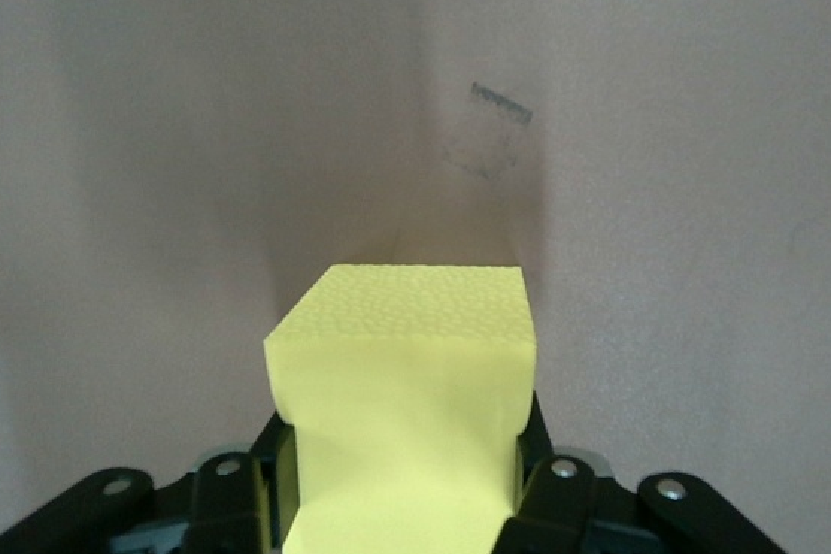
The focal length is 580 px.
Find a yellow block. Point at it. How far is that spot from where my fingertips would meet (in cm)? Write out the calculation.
Where the fingertips would meet: at (411, 443), depth ≈ 16.4 cm
Yellow block: at (402, 366), depth ≈ 12.7 cm
Forward = object depth - fingertip depth = 12.7 - 16.4 = -3.7 cm
Right of the fingertips ≈ 0.0 cm
Down from the fingertips ≈ -3.1 cm
Straight-line distance = √(forward² + right² + down²) = √((-3.7)² + 0.0² + (-3.1)²) = 4.8 cm
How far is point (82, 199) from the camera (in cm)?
18.4
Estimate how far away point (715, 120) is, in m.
0.169
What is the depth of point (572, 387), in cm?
18.8
